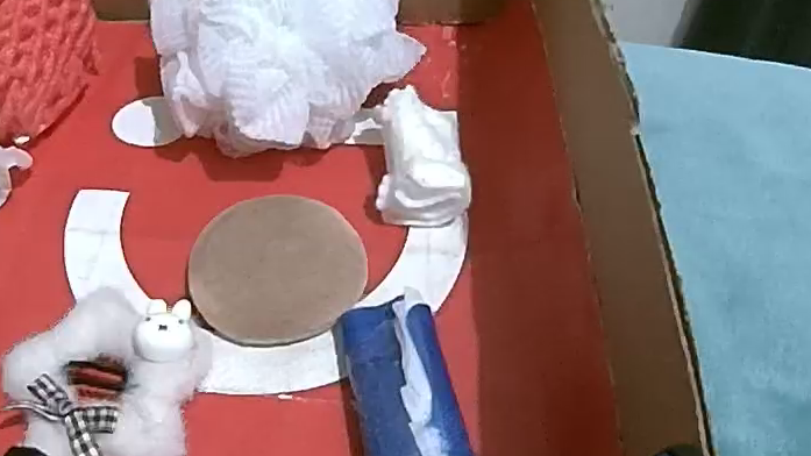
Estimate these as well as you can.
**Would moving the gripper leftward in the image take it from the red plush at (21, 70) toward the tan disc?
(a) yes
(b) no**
b

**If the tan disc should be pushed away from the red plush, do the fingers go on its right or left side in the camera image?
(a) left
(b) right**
a

